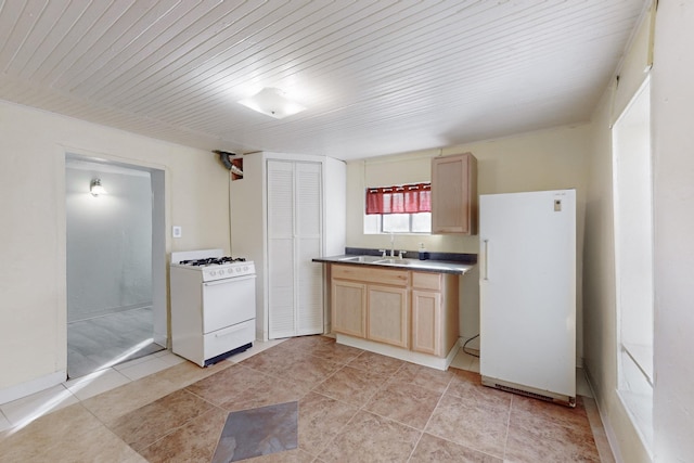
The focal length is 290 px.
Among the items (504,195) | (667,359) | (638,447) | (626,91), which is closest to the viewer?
(667,359)

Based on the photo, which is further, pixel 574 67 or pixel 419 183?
pixel 419 183

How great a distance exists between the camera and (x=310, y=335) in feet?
12.1

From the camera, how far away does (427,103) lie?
224cm

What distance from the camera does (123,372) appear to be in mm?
2717

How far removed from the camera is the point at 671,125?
1.00 m

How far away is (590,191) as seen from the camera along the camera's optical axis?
2.54 metres

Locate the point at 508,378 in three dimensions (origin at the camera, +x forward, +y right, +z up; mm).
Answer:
(2373, 1335, -1222)

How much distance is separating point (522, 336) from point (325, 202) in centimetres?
257

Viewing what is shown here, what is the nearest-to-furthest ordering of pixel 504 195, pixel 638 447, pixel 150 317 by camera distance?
pixel 638 447 < pixel 504 195 < pixel 150 317

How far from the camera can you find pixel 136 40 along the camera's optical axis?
1.49 metres

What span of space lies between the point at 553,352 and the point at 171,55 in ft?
10.8

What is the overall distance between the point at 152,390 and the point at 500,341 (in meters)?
2.96

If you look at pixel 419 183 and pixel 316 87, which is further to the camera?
pixel 419 183

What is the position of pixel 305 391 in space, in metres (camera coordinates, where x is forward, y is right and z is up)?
(2.40, -0.35, -1.34)

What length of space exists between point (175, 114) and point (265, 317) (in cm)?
236

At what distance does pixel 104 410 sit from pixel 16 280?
1.28m

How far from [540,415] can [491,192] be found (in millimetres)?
2051

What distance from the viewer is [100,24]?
4.53 ft

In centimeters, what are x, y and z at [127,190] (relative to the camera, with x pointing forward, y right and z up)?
(481, -369, 69)

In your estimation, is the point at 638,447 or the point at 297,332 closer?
the point at 638,447

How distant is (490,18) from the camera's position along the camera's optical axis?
4.37ft

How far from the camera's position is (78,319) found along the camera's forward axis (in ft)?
14.0
